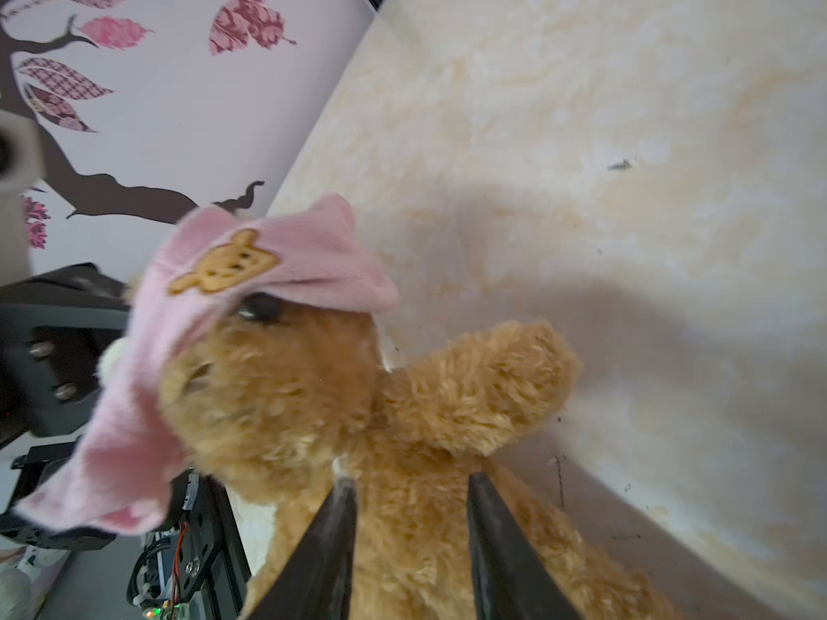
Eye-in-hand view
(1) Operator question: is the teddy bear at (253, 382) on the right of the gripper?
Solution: No.
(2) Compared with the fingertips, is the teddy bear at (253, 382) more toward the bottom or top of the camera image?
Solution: Top.
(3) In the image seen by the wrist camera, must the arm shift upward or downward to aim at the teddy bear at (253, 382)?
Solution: up
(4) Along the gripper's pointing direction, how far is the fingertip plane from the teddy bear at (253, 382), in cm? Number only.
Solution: 3.0
